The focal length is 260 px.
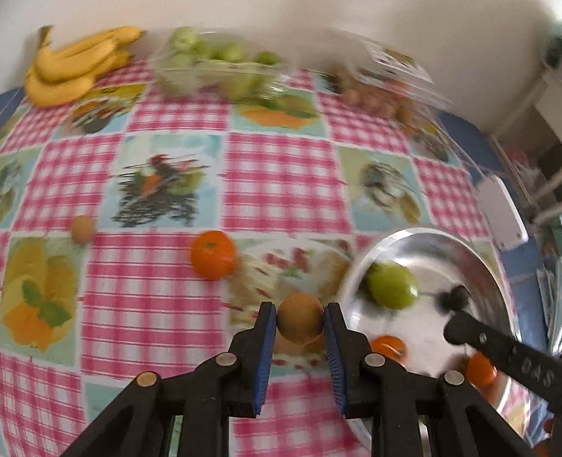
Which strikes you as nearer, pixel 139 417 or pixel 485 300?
pixel 139 417

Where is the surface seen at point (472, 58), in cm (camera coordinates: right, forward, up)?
(38.9, 35.2, 36.5)

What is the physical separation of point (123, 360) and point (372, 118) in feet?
1.417

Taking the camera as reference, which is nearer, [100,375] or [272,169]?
[100,375]

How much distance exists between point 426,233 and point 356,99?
0.779ft

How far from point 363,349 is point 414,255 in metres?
0.201

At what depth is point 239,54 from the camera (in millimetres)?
326

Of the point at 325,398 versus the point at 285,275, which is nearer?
the point at 325,398

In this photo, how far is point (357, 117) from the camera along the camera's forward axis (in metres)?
0.357

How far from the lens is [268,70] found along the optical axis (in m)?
0.278

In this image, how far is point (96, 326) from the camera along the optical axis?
0.540ft

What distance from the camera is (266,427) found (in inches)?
6.18

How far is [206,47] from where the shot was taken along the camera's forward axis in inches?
12.53

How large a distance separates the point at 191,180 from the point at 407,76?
13.04 inches

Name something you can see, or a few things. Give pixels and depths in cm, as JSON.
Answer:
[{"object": "brown kiwi-like fruit", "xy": [300, 318], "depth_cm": 12.1}]

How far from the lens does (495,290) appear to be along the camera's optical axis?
226 millimetres

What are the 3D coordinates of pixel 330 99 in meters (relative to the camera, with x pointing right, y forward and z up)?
(0.074, 0.369, 0.201)

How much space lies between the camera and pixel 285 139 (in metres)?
0.295
